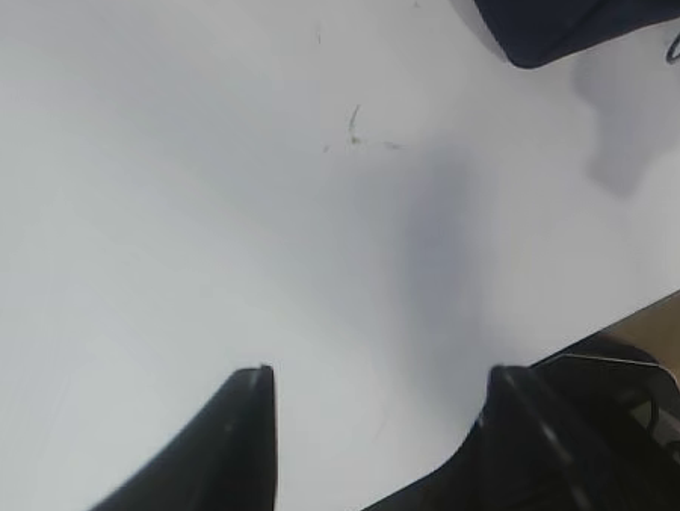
Need the farther of point (615,404) and point (550,135) from the camera. Answer in JSON.

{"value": "point (615,404)"}

Can you tell how far point (389,448) is from the camera in cm? Answer in JSON.

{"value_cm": 39.0}

Point (271,363) is less than 30 cm from camera, true? Answer in JSON.

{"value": false}

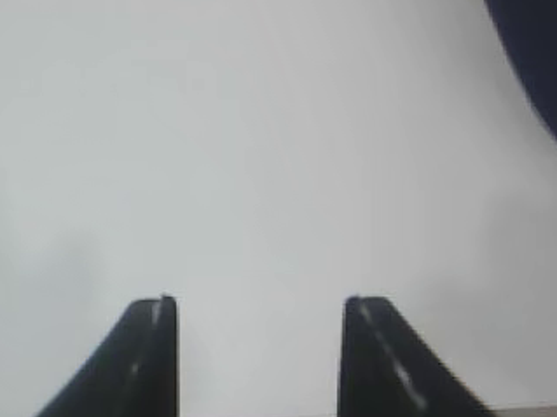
Can you tell how far point (53,119) is from the camera in cm? Answer in JSON.

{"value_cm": 42.5}

Point (468,297) is less than 49 cm from camera, true? Answer in JSON.

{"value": true}

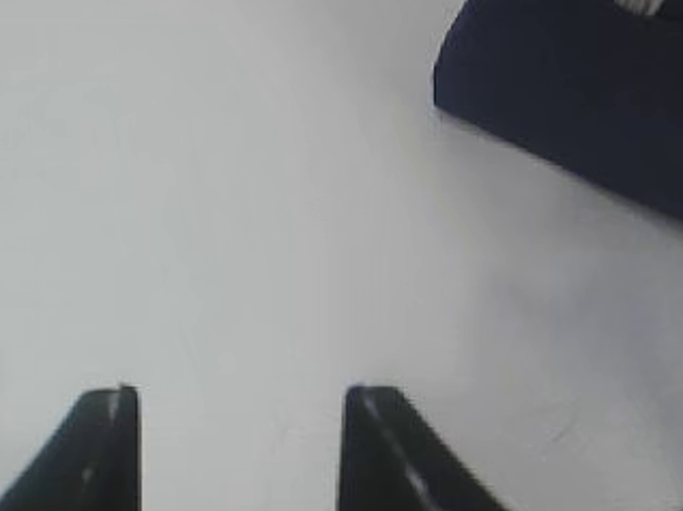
Can you tell how far point (379,86) is from the camera in cm? Answer in JSON.

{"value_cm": 45.3}

Point (235,409) is less than 90 cm from camera, true? Answer in JSON.

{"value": true}

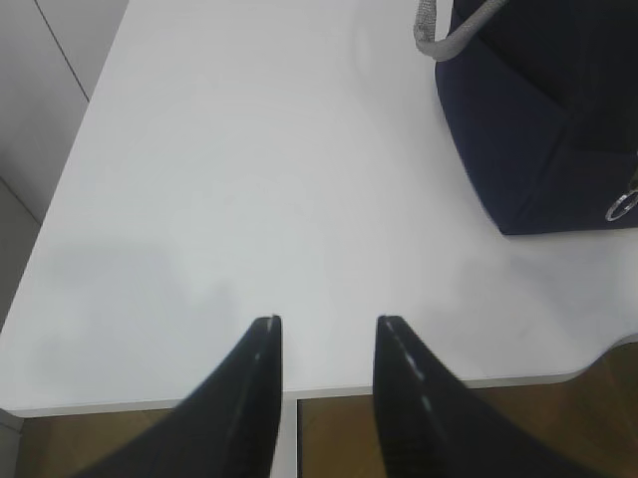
Can you tell how far point (424,136) is from the camera in cm? Answer in JSON.

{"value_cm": 47.1}

Point (240,128) is less than 120 cm from camera, true? Answer in JSON.

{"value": true}

